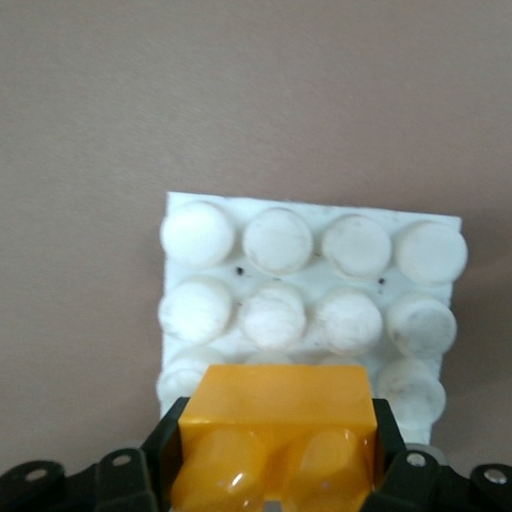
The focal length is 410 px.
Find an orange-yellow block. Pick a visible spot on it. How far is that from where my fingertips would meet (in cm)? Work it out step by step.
Where the fingertips would meet: pixel (282, 416), depth ≈ 16.4 cm
Orange-yellow block: pixel (280, 432), depth ≈ 12.8 cm
Ahead = object depth - fingertip depth = 12.8 - 16.4 = -3.6 cm
Right of the fingertips ≈ 0.2 cm
Down from the fingertips ≈ -0.9 cm
Total distance = √(ahead² + right² + down²) = √((-3.6)² + 0.2² + (-0.9)²) = 3.7 cm
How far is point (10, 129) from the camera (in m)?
0.170
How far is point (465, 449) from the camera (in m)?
0.205
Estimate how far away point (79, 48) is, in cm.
16.7
